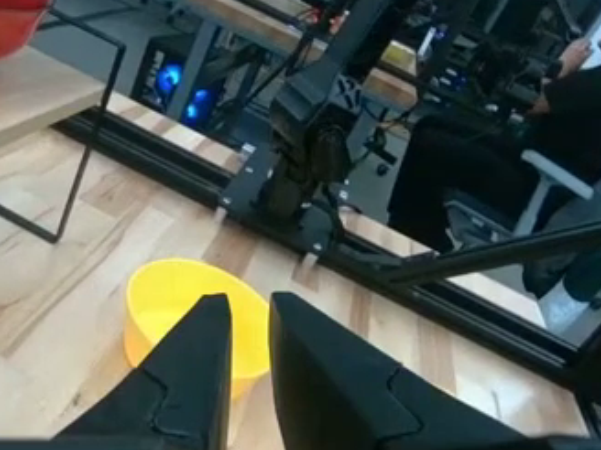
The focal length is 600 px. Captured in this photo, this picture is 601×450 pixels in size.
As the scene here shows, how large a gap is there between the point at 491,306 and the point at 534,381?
0.095m

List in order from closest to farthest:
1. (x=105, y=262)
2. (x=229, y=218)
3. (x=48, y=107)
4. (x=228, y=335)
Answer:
(x=228, y=335) < (x=48, y=107) < (x=105, y=262) < (x=229, y=218)

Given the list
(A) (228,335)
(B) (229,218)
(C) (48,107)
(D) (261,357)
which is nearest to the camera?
(A) (228,335)

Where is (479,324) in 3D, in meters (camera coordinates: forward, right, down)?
(0.678, 0.188, 0.107)

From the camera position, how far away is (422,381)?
0.075m

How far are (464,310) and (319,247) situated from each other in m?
0.178

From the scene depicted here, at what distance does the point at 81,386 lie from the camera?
1.219 feet

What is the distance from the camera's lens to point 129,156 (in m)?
0.653

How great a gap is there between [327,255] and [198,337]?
0.579 m

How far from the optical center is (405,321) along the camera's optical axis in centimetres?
64.8

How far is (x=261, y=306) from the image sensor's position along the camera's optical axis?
458 millimetres

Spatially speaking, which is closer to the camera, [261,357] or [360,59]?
[261,357]

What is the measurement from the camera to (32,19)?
12.47 inches

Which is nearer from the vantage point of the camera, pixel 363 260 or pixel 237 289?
pixel 237 289

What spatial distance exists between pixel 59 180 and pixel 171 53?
7.063ft

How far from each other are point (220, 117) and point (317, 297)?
2.294 metres

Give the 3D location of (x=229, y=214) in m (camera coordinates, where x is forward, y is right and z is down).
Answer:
(0.637, -0.077, -0.011)

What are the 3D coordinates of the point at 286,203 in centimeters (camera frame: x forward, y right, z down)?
(64.3, -1.7, -2.3)

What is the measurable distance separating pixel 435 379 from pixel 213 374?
540 mm

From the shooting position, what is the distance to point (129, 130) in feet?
2.243

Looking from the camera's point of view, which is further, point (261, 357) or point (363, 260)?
point (363, 260)

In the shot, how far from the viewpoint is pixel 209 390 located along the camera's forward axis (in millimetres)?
68

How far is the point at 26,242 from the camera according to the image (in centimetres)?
46.2
